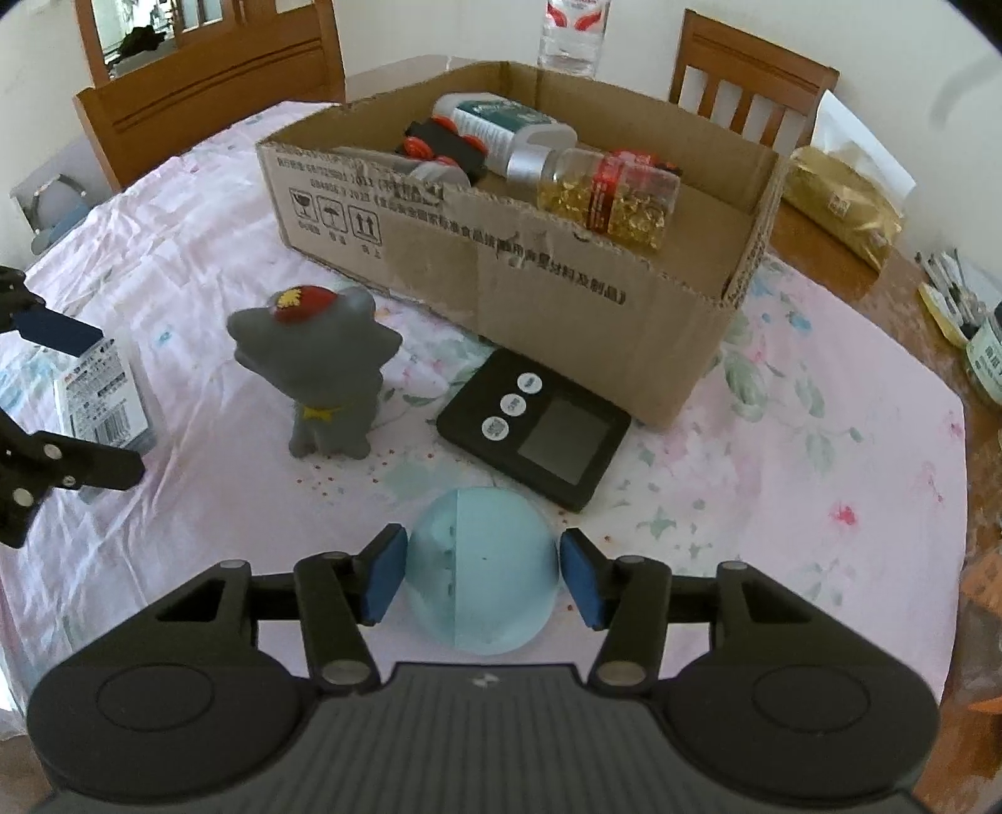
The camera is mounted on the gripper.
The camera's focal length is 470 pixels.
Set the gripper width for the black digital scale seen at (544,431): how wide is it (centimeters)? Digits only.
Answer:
6.9
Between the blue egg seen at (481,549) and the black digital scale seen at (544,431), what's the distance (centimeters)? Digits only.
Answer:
7.1
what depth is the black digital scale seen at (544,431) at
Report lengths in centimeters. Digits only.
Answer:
18.8
